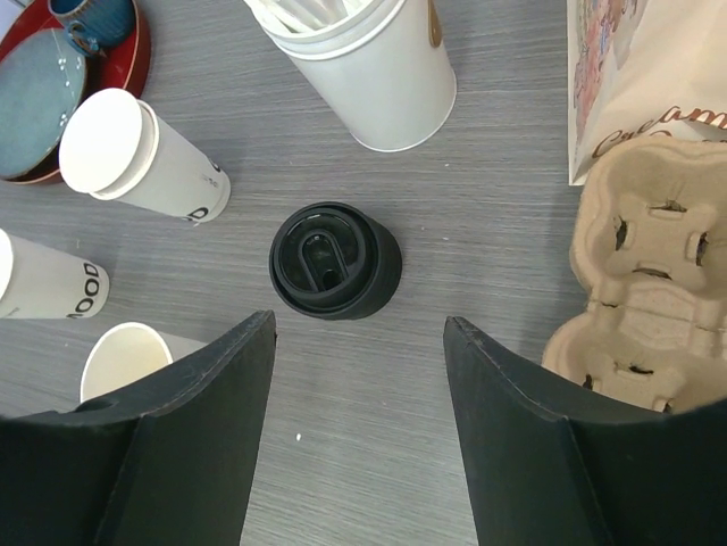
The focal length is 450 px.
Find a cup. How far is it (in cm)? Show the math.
Position in the image: (119, 154)
Opposite edges: (131, 204), (163, 120)
Apparent span = √((163 − 131)² + (204 − 120)²) = 90 px
True span ≈ 7.4 cm
Distance = focal length × true span ÷ apparent span = 450 × 7.4 ÷ 90 = 37.0 cm
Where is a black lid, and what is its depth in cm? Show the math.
Position in the image: (332, 255)
Opposite edges: (270, 261), (400, 261)
Apparent span = 400 − 270 = 130 px
True span ≈ 10.2 cm
Distance = focal length × true span ÷ apparent span = 450 × 10.2 ÷ 130 = 35.3 cm
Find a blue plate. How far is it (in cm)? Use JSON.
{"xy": [43, 73], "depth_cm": 59.4}
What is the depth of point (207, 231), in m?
0.456
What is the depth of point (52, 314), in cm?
44.7
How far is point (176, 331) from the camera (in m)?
0.444
